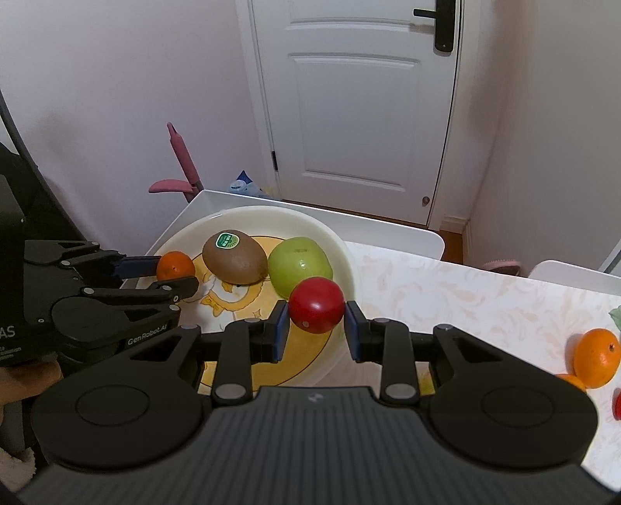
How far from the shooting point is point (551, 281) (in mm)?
229

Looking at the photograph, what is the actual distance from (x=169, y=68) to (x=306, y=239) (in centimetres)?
80.0

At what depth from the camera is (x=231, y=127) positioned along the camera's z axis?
1067mm

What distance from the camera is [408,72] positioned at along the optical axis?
86.0 cm

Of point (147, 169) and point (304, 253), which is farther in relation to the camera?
point (147, 169)

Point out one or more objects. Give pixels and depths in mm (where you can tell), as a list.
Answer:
- red tomato (316,305): 129 mm
- patterned tablecloth (446,295): 245 mm
- green apple (299,265): 220 mm
- orange (596,357)

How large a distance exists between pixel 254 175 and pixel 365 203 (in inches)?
21.41

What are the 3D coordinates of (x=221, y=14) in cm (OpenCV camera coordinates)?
(-33.6, -81.2, 77.3)

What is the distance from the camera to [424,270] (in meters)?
0.265

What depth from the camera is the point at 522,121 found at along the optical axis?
2.043ft

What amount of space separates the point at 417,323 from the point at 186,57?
0.951 m

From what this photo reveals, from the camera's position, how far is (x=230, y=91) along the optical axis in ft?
3.237

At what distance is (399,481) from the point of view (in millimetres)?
32

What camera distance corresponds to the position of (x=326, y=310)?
12.9 cm

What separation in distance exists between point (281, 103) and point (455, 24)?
76.4cm

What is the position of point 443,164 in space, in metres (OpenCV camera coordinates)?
(0.529, -0.303, 1.070)

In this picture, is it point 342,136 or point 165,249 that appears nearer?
point 165,249

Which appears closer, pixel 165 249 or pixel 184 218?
pixel 165 249
